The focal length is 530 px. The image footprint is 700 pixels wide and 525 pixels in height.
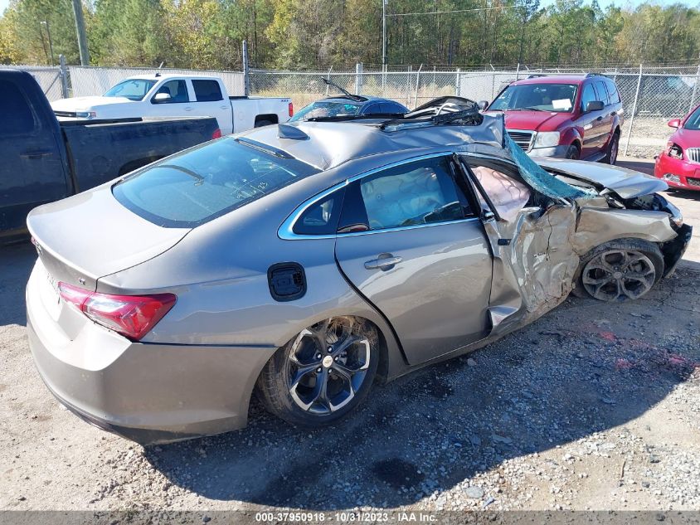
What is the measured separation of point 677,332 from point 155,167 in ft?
13.8

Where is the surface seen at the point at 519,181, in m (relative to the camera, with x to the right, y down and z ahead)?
(1.21, -0.58, 3.79)

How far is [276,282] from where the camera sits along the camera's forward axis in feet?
8.38

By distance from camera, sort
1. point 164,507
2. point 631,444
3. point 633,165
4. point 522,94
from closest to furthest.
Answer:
point 164,507 → point 631,444 → point 522,94 → point 633,165

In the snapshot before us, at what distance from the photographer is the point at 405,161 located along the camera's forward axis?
3.15 meters

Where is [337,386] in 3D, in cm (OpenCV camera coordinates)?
(-7, 73, 315)

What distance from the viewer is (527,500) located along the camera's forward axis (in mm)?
2620

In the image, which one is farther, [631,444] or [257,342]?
[631,444]

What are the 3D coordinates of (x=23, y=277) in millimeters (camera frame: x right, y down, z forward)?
(-3144, 144, 5127)

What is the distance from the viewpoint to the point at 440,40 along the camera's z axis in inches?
2313

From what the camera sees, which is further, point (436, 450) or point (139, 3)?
point (139, 3)

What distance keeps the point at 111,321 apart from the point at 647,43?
6670 centimetres

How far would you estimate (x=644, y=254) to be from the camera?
15.4 feet

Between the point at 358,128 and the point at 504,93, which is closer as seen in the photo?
the point at 358,128

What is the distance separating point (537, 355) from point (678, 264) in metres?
2.96

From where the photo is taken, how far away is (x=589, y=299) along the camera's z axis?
492 cm

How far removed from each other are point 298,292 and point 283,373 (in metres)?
0.45

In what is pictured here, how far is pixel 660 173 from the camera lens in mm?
9387

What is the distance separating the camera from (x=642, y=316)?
4.63 meters

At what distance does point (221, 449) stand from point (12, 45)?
54.5m

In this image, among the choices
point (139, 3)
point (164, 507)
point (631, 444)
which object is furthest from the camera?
point (139, 3)

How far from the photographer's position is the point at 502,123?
383cm

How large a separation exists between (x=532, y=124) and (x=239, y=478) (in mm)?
8393
